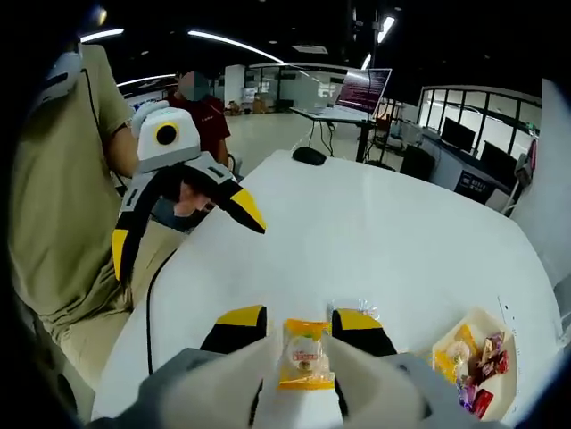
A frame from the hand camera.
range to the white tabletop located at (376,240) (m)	0.28
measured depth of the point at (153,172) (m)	0.17
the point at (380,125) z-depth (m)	3.58
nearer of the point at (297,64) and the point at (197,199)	point at (197,199)
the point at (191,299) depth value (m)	0.18
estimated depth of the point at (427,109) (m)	3.65
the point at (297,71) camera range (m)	4.08
